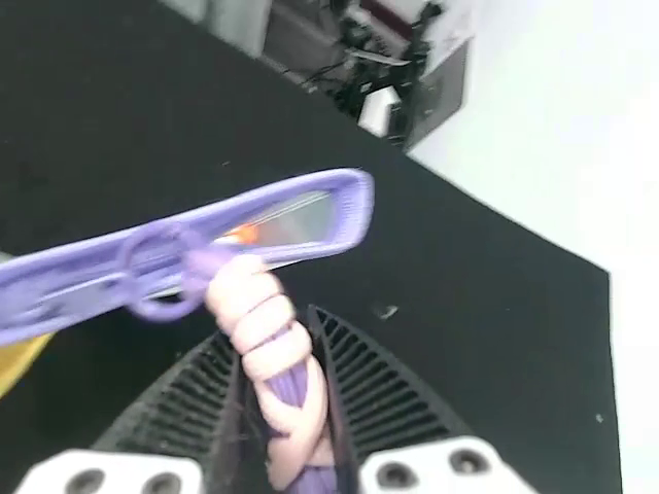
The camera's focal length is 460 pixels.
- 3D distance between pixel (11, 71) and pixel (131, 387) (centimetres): 23.1
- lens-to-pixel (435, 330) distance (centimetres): 40.9
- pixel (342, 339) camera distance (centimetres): 11.6
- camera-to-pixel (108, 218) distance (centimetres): 31.8
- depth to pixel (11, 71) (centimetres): 31.8
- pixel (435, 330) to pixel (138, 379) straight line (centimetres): 24.0
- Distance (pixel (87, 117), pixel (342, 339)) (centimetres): 30.4
